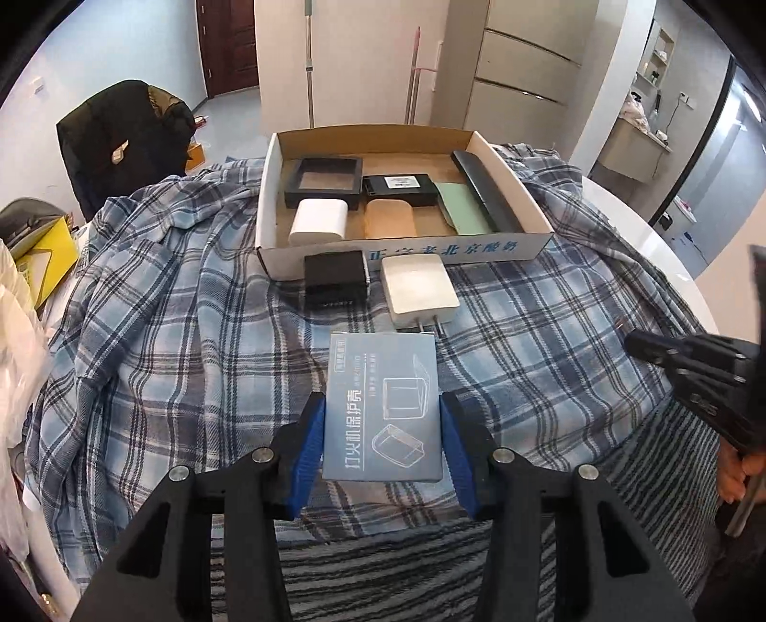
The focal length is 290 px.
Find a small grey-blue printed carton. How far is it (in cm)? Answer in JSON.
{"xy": [383, 373], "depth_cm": 11.6}
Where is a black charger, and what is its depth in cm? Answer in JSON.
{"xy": [335, 278], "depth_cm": 18.2}
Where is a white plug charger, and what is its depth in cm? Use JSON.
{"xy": [419, 290], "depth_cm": 19.3}
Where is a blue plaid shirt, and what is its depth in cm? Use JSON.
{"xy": [168, 335], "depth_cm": 17.9}
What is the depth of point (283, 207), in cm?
24.7
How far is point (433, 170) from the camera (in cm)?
29.7
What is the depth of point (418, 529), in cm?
12.2
